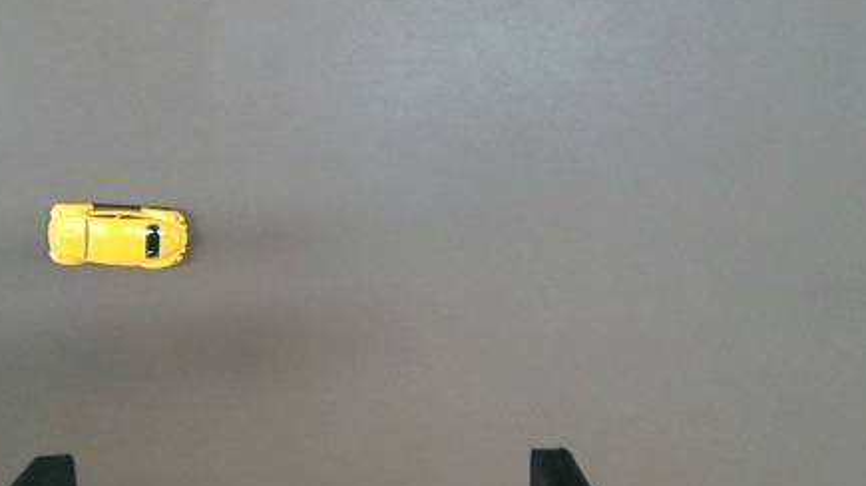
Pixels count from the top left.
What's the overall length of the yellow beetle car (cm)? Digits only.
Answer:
10.4
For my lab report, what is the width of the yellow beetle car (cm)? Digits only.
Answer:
4.4
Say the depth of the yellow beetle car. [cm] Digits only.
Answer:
56.9
